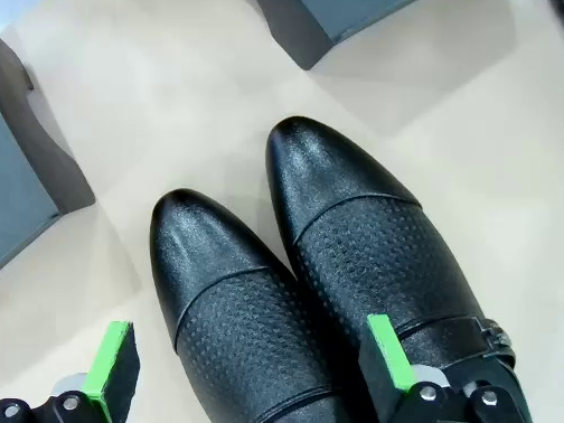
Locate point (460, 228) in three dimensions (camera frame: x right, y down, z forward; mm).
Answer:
(118, 11, 251)

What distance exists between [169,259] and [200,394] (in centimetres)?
7.7

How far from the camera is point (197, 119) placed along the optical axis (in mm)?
267

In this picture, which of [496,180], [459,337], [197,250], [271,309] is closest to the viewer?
[459,337]

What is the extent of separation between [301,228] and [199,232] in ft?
0.18

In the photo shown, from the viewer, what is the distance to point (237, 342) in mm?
188

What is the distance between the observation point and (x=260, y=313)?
0.19 m

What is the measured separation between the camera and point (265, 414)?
164 mm

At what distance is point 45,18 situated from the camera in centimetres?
28.6

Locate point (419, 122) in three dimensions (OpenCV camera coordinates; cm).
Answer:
(9.4, -6.0, 26.2)

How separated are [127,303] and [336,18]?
0.717 feet

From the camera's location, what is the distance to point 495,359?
152 millimetres

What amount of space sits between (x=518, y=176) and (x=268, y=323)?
203 millimetres

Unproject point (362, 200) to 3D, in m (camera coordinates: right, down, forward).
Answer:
(0.042, -0.006, 0.210)

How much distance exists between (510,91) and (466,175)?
0.268ft

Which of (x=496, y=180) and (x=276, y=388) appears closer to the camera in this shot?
(x=276, y=388)

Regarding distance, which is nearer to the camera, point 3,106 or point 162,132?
point 3,106

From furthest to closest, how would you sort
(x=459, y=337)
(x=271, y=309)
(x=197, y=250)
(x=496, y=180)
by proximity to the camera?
(x=496, y=180), (x=197, y=250), (x=271, y=309), (x=459, y=337)

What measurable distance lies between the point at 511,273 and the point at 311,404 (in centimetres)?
17.3

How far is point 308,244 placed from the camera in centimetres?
20.9

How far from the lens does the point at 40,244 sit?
0.26m

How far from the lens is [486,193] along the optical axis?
254mm

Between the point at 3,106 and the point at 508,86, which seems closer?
the point at 3,106
